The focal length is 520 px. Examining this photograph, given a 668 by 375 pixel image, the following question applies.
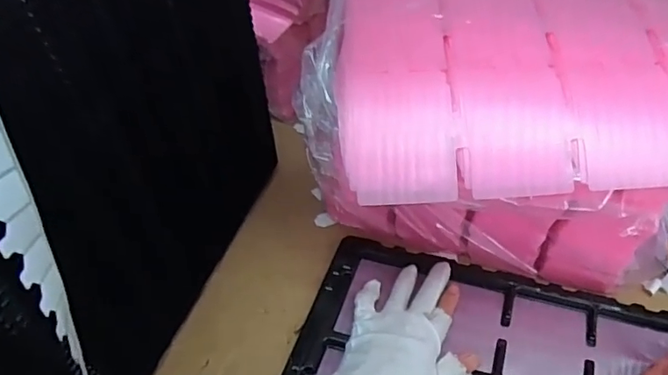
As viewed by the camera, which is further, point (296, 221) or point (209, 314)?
point (296, 221)

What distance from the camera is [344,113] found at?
0.384 meters

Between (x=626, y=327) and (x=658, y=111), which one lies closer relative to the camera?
(x=658, y=111)

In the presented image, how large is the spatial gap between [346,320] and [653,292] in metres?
0.316

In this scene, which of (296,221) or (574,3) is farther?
(296,221)

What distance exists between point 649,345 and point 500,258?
16.2cm

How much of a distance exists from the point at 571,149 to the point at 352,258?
272 mm

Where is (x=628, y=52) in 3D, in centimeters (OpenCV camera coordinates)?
(22.9, -10.5, 38.0)

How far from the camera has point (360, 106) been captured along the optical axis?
1.244 feet

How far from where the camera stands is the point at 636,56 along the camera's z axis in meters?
0.377

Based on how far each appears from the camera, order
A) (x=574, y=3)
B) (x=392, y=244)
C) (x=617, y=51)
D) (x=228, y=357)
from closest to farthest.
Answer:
(x=617, y=51) → (x=574, y=3) → (x=228, y=357) → (x=392, y=244)

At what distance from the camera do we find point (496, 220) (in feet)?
1.611

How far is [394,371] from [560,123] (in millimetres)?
229

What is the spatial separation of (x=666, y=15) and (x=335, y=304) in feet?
1.277

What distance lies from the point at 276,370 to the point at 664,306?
382 millimetres

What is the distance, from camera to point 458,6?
1.416ft

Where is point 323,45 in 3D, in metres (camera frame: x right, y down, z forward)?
(-0.006, -0.115, 0.436)

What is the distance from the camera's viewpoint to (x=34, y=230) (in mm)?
288

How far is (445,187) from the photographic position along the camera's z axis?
36.1cm

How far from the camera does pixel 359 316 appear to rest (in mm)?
476

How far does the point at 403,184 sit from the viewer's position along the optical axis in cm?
36.6

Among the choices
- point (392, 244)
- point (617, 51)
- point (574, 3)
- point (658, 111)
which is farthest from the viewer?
point (392, 244)

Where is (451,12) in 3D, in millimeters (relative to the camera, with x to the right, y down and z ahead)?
(99, -144, 427)
